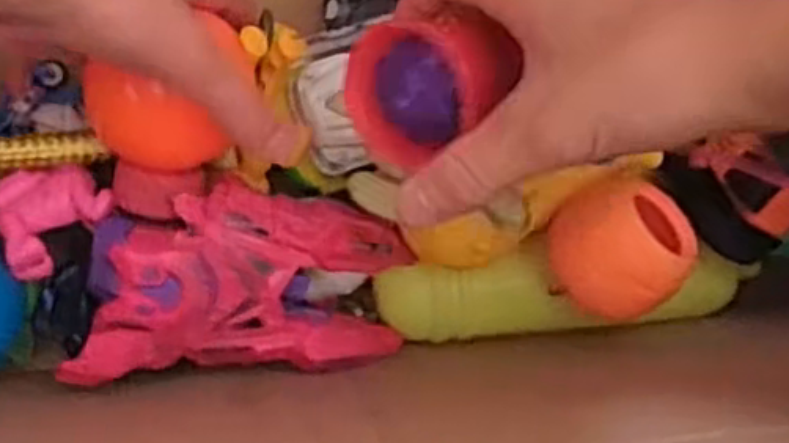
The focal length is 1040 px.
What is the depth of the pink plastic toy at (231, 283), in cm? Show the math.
Edge pixels: (56, 370), (402, 345)
True span ≈ 13.8 cm
Span in the image = sqrt((402 - 56)^2 + (370 - 345)^2) = 347 px
Distance = focal length * true span / span in the image = 1040 * 13.8 / 347 = 41.4 cm
